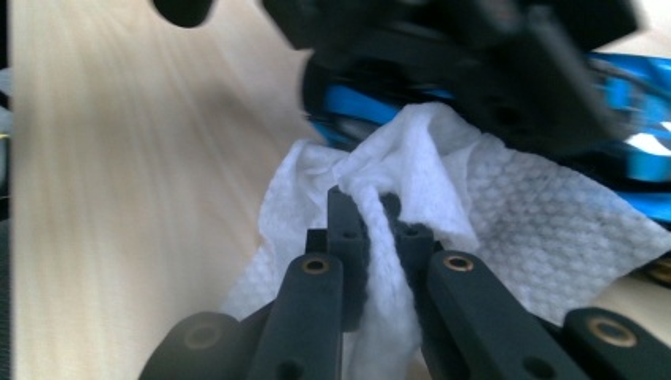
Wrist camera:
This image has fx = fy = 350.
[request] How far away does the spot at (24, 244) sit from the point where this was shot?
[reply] 5 inches
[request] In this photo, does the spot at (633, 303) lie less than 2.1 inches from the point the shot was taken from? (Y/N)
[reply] N
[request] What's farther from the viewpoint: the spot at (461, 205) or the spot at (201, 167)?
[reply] the spot at (201, 167)
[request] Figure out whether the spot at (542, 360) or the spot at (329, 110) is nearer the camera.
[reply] the spot at (542, 360)
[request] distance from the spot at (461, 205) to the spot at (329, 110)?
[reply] 2 inches
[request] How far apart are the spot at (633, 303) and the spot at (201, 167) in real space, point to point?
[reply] 6 inches
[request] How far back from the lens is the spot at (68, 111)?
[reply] 7 inches
